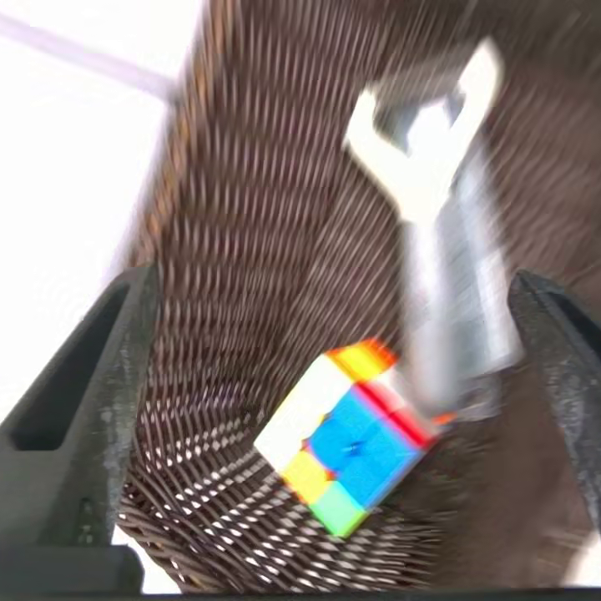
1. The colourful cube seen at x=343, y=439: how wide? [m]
0.07 m
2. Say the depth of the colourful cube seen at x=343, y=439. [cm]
23 cm
